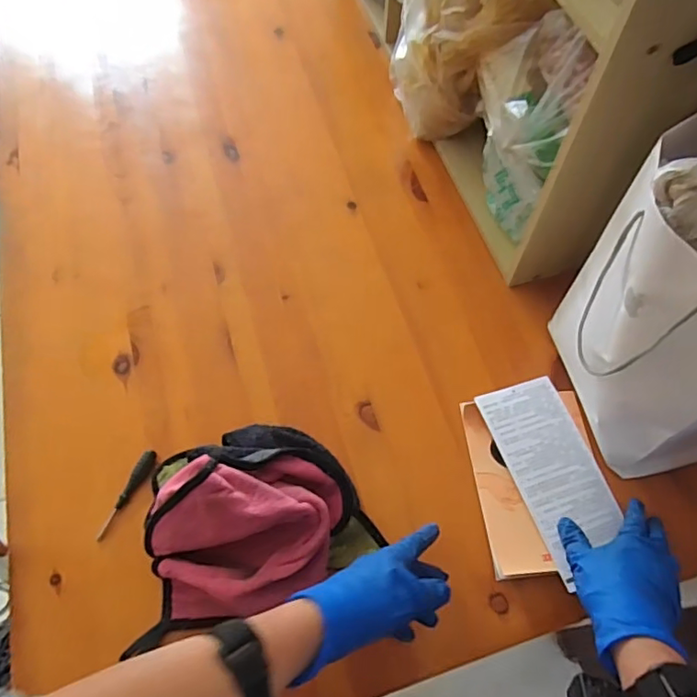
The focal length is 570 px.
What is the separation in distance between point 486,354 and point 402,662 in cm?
33.1

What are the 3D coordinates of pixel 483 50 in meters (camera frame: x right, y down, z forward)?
(0.154, -0.337, 0.644)

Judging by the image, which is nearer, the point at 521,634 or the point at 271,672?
the point at 271,672

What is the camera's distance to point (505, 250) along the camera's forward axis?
0.706 m

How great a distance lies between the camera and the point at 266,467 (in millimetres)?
497

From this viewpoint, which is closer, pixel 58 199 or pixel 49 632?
pixel 49 632

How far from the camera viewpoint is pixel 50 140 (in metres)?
0.791

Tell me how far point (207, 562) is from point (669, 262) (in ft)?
1.458

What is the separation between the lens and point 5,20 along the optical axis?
35.24 inches

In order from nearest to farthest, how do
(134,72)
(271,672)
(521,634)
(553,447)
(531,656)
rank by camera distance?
(271,672) → (521,634) → (553,447) → (134,72) → (531,656)

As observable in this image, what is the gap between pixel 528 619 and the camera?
0.511 meters

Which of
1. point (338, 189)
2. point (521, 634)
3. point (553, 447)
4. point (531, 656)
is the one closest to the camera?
point (521, 634)

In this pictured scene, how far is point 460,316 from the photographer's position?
0.674 metres

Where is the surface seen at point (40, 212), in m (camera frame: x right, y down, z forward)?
(-0.380, -0.168, 0.728)

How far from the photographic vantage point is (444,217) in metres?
0.747

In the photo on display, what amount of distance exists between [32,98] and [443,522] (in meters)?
0.793

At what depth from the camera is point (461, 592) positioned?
52.9cm

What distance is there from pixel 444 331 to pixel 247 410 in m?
0.242

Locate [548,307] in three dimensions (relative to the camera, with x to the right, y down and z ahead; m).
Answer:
(0.242, -0.050, 0.675)

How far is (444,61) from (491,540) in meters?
0.541

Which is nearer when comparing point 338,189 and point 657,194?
point 657,194

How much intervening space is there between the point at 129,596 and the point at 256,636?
0.232 m

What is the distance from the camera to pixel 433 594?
0.431 metres
